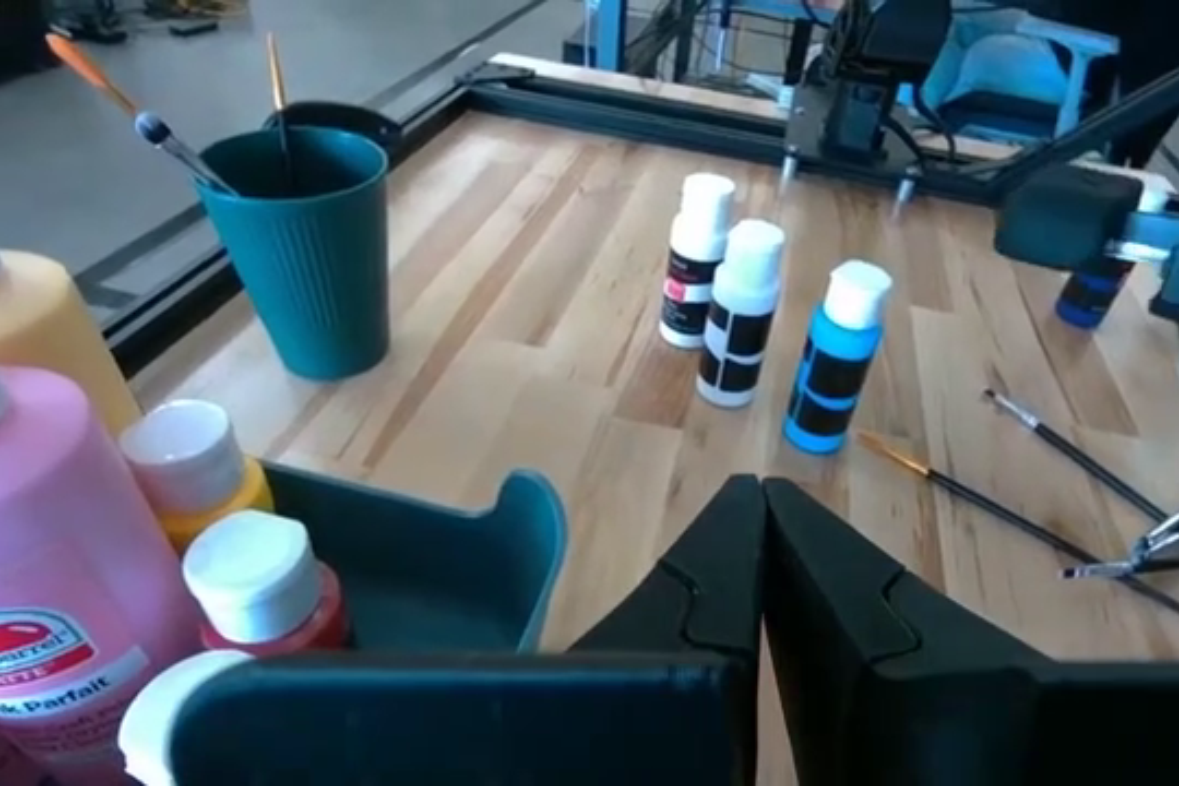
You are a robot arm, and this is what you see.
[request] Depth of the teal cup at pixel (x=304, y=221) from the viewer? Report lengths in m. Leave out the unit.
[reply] 0.300
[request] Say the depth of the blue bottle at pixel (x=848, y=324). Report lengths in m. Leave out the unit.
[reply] 0.323
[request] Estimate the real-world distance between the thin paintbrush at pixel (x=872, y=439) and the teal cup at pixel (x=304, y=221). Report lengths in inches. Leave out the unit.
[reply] 11.5
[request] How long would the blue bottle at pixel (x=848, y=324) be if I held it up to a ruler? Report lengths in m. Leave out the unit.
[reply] 0.102
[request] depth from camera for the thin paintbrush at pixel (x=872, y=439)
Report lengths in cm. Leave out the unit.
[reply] 38.3
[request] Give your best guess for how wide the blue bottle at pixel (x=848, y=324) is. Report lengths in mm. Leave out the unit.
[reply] 30
